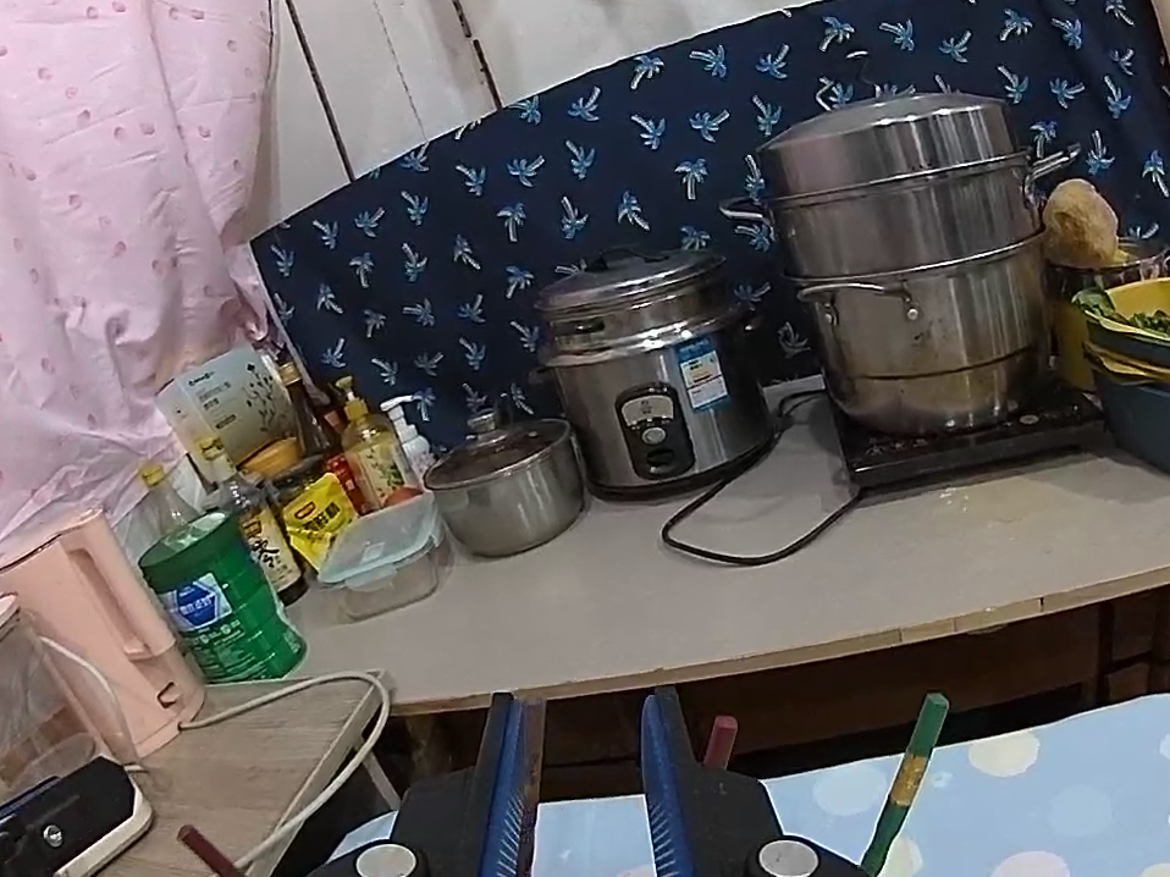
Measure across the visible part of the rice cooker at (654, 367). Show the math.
Actual size ≈ 22.6 cm
Opposite edges: (557, 386), (748, 350)
Size in the image = √((748 - 557)² + (386 - 350)²) = 194 px
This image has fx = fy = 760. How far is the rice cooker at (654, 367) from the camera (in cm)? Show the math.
Depth = focal length × actual size / size in the image = 760 × 22.6 / 194 = 88.5 cm
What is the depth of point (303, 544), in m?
0.993
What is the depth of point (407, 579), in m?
0.843
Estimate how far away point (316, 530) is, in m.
0.997
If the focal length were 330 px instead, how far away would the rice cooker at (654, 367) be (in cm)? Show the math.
Depth = focal length × actual size / size in the image = 330 × 22.6 / 194 = 38.4 cm
